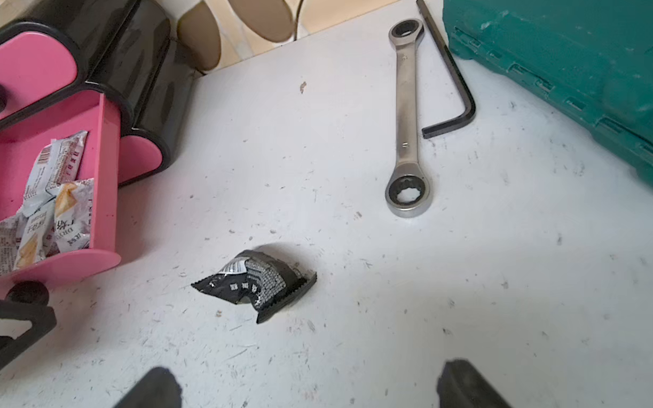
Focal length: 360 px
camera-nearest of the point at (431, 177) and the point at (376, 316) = The point at (376, 316)
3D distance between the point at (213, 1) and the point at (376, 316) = 16.9 inches
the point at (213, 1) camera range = 18.0 inches
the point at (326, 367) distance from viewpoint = 9.1 inches
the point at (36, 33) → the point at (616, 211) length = 18.3 inches
